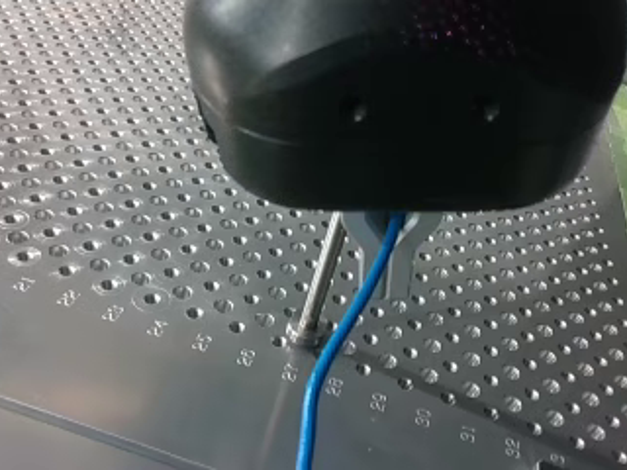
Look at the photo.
Q: Tell me how far into the scene the spot at (46,449) sits, measured from the camera. Give it in centimetres. Tell me briefly.
A: Depth: 20.5 centimeters.
Q: Determine whether the plain metal post seen at (322,281) is positioned at a distance of less than 10 centimeters from the camera. (Y/N)
A: N
Q: How much distance separates the camera from the spot at (236,198)? Give it in centimetres. Tell me briefly.
A: Depth: 34.6 centimeters.
Q: How far is the plain metal post seen at (322,281) from the spot at (533,300)? Give it in centimetres. Tell me briefly.
A: 14.8 centimeters or so.
Q: For the log: distance between the spot at (602,298) and the spot at (59,102)? Give it in centimetres. Answer in a sentence.
A: That's roughly 35.6 centimeters.
Q: Compare the spot at (142,263) with the spot at (533,300): which one is closer to the camera? Tell me briefly.
A: Going with the spot at (142,263).
Q: From this vantage point, how far off is the spot at (59,102)? Give it in centimetres. Tell me briefly.
A: Estimated at 38.7 centimeters.
